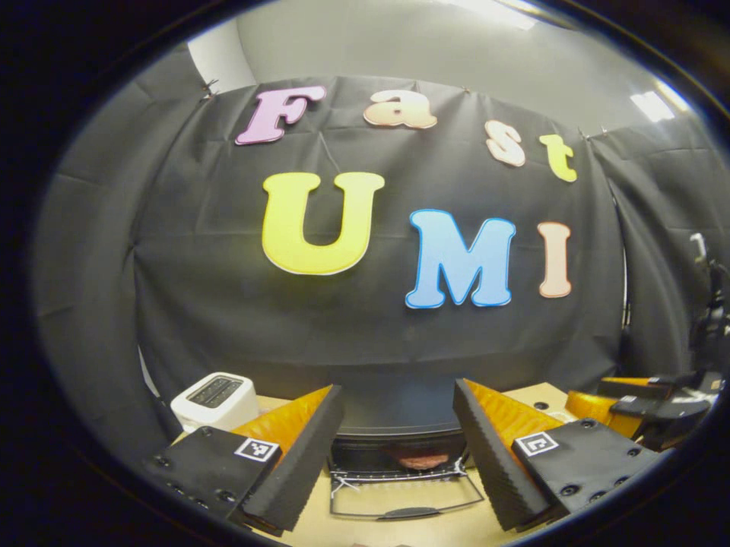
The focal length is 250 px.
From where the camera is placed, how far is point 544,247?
67.0cm

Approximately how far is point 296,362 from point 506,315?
67.6 cm

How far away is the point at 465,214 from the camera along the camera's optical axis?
26.47 inches

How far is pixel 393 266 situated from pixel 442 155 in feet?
1.441

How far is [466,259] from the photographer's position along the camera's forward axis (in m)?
0.667

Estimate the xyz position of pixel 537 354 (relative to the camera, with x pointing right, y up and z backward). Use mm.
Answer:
(615, -333, -670)

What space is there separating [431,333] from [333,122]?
824mm

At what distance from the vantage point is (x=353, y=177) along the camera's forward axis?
0.649m

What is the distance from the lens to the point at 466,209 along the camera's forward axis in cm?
67.1

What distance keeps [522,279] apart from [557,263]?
190 mm

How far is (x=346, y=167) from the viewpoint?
0.661m

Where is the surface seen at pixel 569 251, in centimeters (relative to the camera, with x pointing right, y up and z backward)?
(75.6, 10.1, -66.9)

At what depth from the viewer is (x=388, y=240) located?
2.172ft

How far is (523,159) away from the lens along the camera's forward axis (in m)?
0.670
